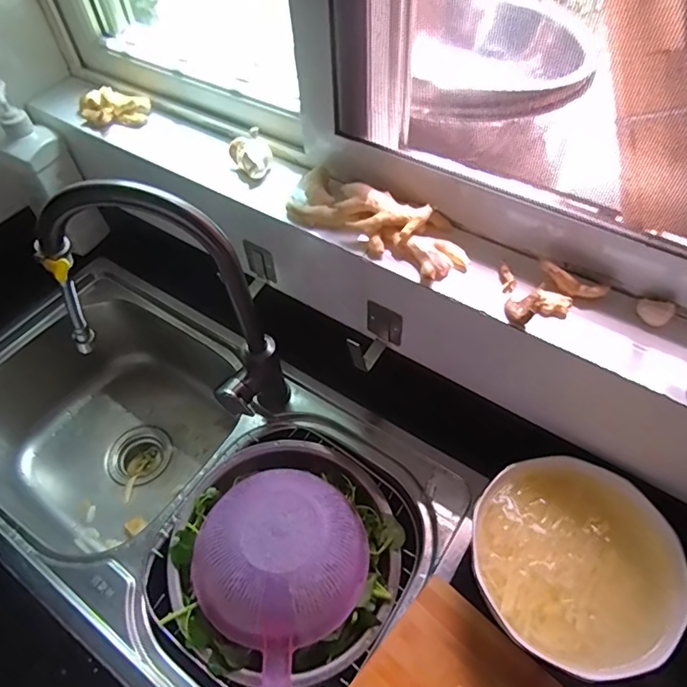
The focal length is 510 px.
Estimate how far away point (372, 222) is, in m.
0.57
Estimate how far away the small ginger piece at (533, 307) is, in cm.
51.8
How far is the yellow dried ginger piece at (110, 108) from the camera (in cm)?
75.5
